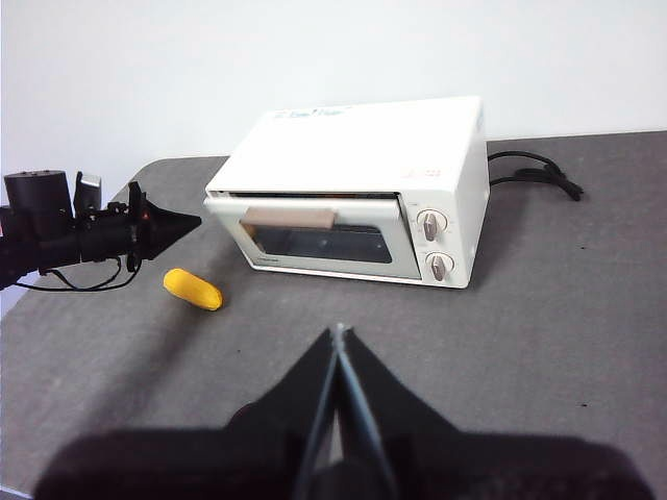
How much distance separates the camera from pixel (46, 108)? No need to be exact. roughly 122 cm
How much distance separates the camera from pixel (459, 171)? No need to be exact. roughly 55 cm
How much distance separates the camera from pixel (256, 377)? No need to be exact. roughly 67 cm
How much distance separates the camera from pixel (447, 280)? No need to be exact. roughly 65 cm
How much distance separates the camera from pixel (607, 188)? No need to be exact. roughly 75 cm
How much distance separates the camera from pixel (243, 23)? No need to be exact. roughly 90 cm
